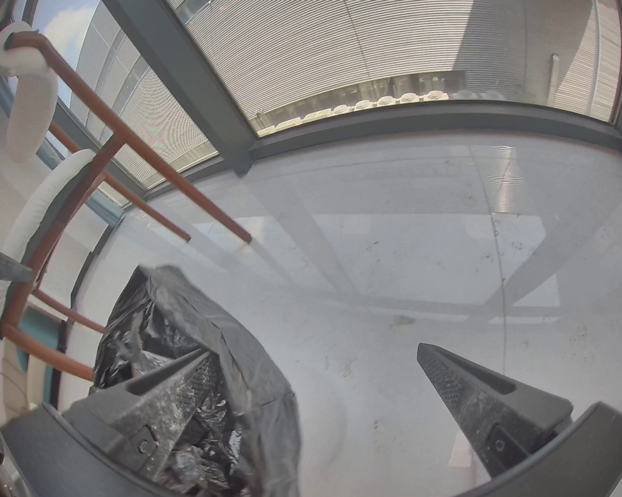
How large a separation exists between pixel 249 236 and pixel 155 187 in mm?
1403

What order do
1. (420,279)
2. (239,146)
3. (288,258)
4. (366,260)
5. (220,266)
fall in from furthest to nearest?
(239,146) → (220,266) → (288,258) → (366,260) → (420,279)

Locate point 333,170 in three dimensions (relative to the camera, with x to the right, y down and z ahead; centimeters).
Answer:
(6.3, -22.1, 54.4)

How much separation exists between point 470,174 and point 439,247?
21.3 centimetres

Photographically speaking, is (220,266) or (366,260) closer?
(366,260)

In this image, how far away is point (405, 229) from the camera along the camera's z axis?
1.177 feet

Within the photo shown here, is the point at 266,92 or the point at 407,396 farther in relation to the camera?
the point at 266,92

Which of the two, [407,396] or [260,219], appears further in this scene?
[260,219]

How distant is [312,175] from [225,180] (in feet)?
1.58

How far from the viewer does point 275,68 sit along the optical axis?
532mm

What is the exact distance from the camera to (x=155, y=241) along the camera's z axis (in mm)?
873

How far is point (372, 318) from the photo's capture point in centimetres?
30.2

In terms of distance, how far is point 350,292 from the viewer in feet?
1.12

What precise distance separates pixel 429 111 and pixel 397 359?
24.36 inches

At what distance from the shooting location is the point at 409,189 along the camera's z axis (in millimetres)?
402

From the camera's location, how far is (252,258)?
49.5 cm

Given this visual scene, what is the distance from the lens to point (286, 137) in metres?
0.68

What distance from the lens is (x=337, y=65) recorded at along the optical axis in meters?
0.47

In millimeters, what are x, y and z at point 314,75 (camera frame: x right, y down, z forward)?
(4, -553, 521)

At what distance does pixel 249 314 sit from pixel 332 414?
0.26 meters

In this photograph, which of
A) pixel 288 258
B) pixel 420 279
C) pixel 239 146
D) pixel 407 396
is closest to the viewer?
pixel 407 396

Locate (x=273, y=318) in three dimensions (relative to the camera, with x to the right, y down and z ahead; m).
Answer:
(-0.076, 0.136, 0.380)

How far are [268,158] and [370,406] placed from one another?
2.739 ft
